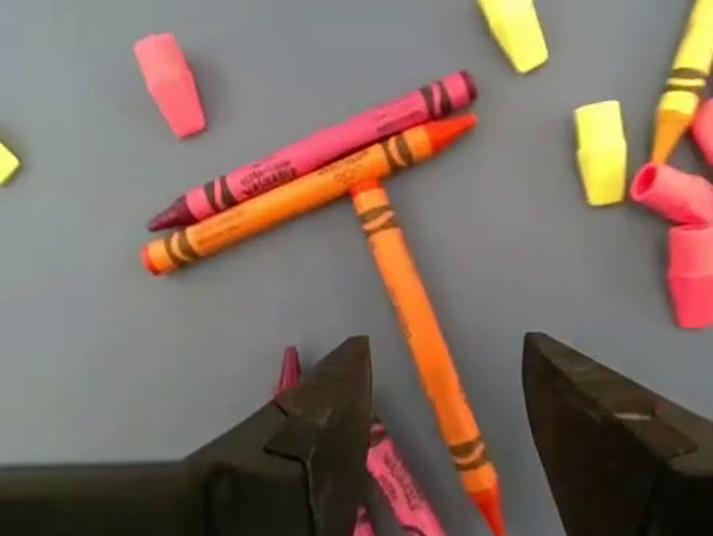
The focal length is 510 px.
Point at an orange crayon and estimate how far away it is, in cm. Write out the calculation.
Position in the image: (172, 251)
Opposite edges: (143, 264), (474, 119)
Span in pixels = sqrt((474 - 143)^2 + (264 - 119)^2) = 361 px
True span ≈ 9.3 cm
Distance = focal length * true span / span in pixels = 510 * 9.3 / 361 = 13.1 cm
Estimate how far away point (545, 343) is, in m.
0.098
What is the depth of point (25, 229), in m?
0.141
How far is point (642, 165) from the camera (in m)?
0.130
